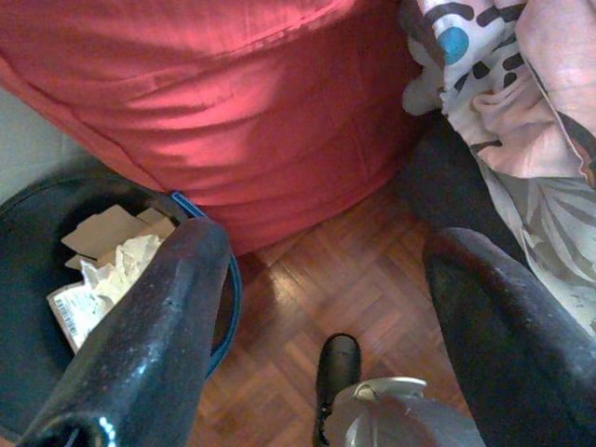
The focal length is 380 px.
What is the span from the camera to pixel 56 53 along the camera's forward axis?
188 mm

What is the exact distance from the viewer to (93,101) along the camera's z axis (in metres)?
0.231

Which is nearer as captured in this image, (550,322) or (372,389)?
(550,322)

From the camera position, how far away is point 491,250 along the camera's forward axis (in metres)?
0.081

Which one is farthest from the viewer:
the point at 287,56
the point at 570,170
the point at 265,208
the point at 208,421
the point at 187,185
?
the point at 208,421

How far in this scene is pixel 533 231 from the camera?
0.406 meters

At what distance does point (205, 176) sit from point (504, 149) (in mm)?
280

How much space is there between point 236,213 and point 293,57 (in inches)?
8.61

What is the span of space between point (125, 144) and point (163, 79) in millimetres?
85

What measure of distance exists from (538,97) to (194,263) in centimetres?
29.1

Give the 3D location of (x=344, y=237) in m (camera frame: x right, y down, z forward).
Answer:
(0.082, 0.028, 0.667)

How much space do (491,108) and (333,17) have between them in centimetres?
14.8

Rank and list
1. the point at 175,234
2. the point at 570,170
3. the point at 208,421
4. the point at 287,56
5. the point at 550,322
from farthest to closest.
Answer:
1. the point at 208,421
2. the point at 287,56
3. the point at 570,170
4. the point at 175,234
5. the point at 550,322

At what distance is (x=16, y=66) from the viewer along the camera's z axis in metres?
0.193

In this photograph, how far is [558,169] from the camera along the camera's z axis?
0.914ft

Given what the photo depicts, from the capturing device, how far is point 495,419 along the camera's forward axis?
0.227ft

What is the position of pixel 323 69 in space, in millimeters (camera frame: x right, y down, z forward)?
(27, -158, 386)

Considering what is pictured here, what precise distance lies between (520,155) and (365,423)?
24.1 centimetres

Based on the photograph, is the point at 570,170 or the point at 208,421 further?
the point at 208,421

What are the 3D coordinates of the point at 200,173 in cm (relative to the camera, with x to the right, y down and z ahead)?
(-9.8, -4.9, 37.8)

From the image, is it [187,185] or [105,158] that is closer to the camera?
[105,158]

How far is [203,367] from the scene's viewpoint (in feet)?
0.248

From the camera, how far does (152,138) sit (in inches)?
11.63
